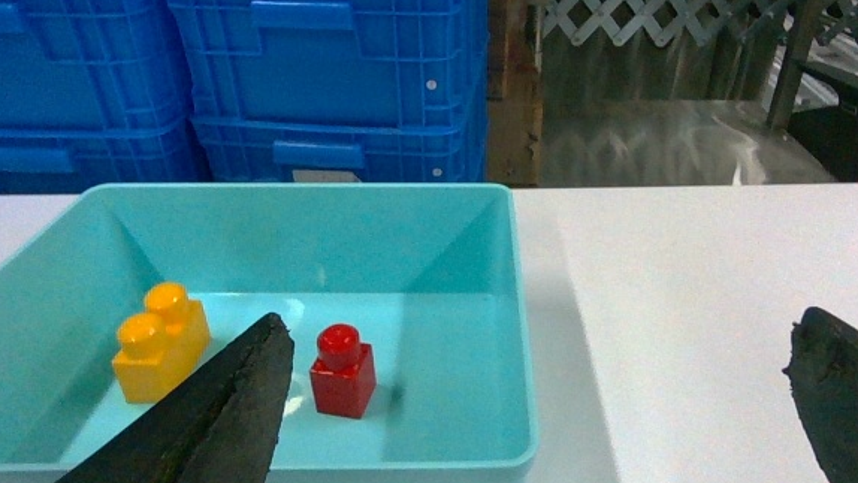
Report the point-to-point distance between the red block at (344, 371) and the dark blue crate at (281, 51). (in inches) A rough figure will do. Answer in a sentence.
It comes to 16 inches.
Could you tell me whether the red block would fit into a gap 3 inches wide?
yes
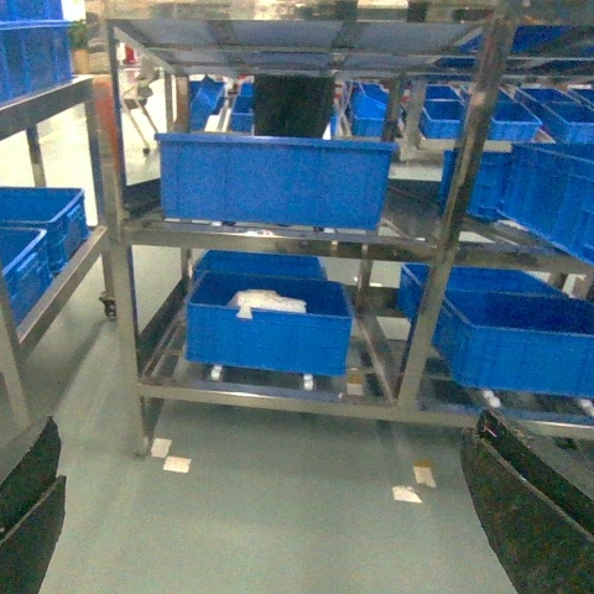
Report the point-to-point distance between the dark blue crate at (277, 340) and the shelf post at (500, 31). (in inches) A rough figure will do. Answer in a sentence.
It comes to 30 inches.
Could you tell me whether the blue box at (313, 182) would fit into a gap 16 inches wide?
yes
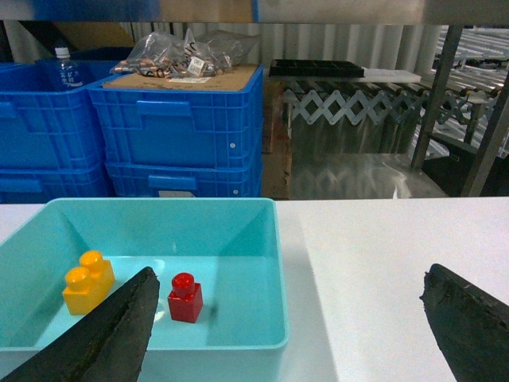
Report the point-to-point distance between the red block at (184, 298) and the blue box at (221, 240). (in inches) A rough figure will do. Answer in a sentence.
It comes to 5 inches.
